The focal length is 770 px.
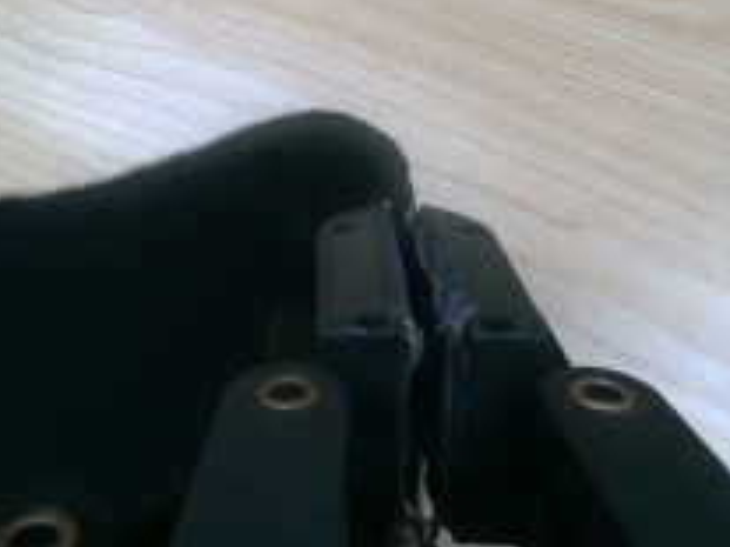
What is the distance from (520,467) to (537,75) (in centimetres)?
17.6

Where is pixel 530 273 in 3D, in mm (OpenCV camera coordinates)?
(44, 0, 209)

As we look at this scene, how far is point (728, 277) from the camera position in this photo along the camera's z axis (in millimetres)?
211

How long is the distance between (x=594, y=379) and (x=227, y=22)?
0.194 metres

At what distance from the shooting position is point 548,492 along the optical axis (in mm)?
75

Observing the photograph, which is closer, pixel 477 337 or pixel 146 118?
pixel 477 337

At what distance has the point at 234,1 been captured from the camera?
23.9 cm

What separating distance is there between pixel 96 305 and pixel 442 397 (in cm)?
13.8

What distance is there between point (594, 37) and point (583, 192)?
0.056 meters

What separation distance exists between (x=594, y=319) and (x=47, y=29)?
0.184m

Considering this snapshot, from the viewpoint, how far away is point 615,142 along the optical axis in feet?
0.739

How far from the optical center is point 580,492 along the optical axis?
2.51 inches

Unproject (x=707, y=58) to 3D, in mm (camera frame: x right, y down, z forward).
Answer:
(105, -66, 238)

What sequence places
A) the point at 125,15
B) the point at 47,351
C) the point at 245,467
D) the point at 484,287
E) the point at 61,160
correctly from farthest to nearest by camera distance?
the point at 125,15 → the point at 61,160 → the point at 47,351 → the point at 484,287 → the point at 245,467

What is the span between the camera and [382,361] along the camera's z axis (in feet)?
0.256

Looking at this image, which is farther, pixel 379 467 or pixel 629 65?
pixel 629 65

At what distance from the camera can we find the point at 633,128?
228 mm

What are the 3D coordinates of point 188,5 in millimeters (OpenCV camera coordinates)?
(-56, -85, 237)

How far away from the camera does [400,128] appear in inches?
8.81

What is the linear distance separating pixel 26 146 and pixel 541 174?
14.9 centimetres

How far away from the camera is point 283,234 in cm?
20.3

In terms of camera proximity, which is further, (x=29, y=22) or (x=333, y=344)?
(x=29, y=22)

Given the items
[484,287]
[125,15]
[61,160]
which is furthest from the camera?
[125,15]
